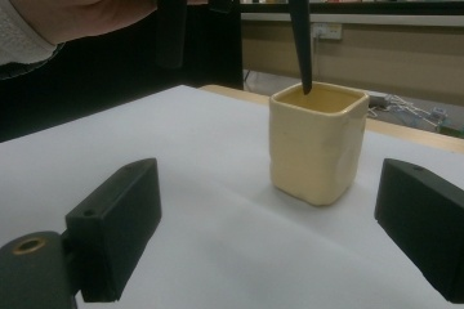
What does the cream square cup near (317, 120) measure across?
95 mm.
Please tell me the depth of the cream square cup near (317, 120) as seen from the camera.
248 mm.
